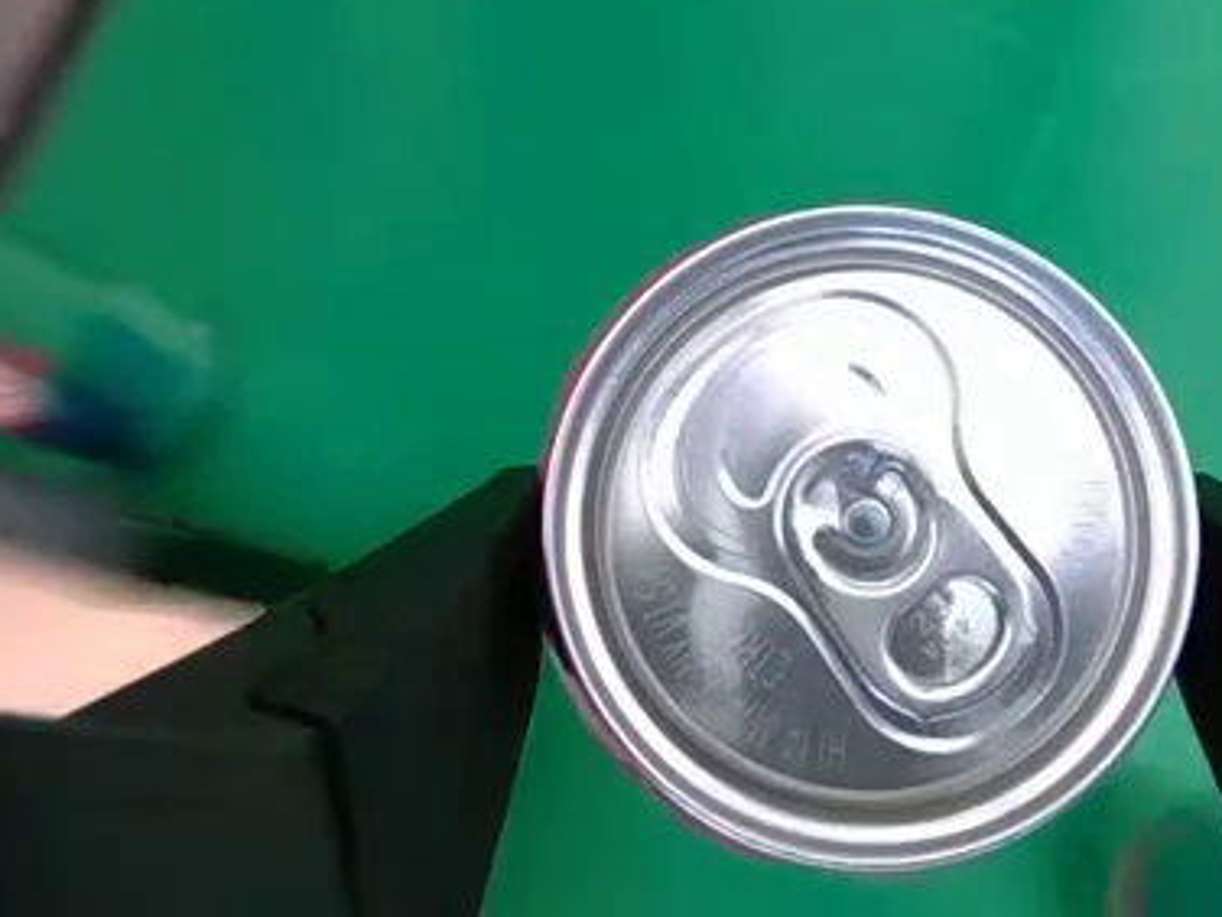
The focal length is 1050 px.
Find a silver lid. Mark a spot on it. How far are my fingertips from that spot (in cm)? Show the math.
Where the fingertips would meet: at (851, 517), depth ≈ 10.9 cm
Silver lid: at (869, 521), depth ≈ 9.1 cm
Ahead = object depth − fingertip depth = 9.1 − 10.9 = -1.8 cm
Right of the fingertips ≈ 0.0 cm
Down from the fingertips ≈ -0.3 cm
Straight-line distance = √(ahead² + right² + down²) = √((-1.8)² + 0.0² + (-0.3)²) = 1.8 cm
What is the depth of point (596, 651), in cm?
8.6
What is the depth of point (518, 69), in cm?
37.3
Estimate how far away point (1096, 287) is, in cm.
32.9
